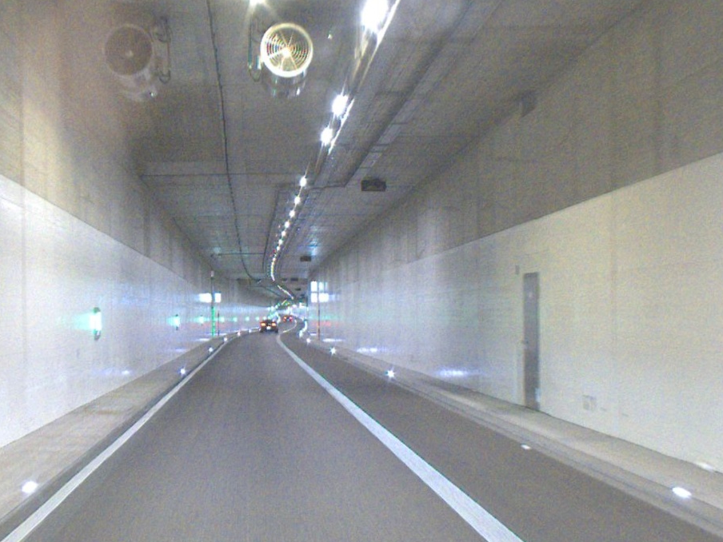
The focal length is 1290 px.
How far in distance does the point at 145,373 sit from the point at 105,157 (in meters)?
9.02

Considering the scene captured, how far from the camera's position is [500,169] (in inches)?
962

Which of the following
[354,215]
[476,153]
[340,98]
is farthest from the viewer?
[354,215]

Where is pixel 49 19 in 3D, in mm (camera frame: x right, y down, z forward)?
(-4505, -3460, 18559)

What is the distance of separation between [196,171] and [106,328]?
8.26 metres

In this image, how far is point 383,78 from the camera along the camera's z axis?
18.9m

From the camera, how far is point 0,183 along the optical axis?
47.6 feet

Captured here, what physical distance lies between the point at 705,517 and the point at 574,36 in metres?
8.25

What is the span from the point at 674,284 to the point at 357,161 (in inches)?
650

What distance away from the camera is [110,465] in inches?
539

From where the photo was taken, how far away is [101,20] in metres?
19.9

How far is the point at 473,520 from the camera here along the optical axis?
10141mm

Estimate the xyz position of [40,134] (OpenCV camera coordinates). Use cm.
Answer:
(-441, -179, 1761)

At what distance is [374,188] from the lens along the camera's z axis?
112 feet

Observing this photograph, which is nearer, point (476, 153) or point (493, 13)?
point (493, 13)

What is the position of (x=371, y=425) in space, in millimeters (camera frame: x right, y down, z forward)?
(151, 2177, 19087)

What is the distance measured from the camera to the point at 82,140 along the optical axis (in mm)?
21939

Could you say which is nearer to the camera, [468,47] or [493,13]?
[493,13]

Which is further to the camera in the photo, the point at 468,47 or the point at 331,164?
the point at 331,164

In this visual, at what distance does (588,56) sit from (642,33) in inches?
101

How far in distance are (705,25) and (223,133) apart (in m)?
17.6

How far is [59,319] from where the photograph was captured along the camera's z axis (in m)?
19.1

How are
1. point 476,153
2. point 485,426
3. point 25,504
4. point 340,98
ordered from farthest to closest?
point 476,153, point 340,98, point 485,426, point 25,504
